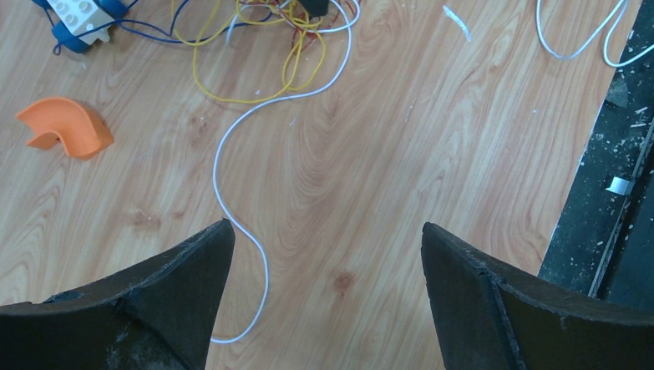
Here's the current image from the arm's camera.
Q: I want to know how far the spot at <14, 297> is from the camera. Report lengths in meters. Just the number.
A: 0.308
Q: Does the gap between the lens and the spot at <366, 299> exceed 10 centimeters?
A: Yes.
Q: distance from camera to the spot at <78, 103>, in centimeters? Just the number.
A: 32.3
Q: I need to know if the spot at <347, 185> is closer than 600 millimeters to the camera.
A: Yes.
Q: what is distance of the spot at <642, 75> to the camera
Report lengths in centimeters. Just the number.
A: 24.6
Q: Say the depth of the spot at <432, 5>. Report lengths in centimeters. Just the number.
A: 27.2
